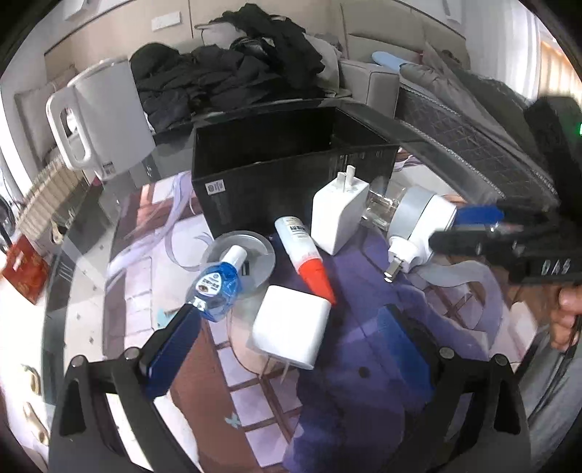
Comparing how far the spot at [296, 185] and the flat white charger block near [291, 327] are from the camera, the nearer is the flat white charger block near [291, 327].
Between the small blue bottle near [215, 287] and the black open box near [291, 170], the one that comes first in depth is the small blue bottle.
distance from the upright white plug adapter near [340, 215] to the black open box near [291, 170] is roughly 2 inches
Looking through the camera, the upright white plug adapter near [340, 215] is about 6 inches away.
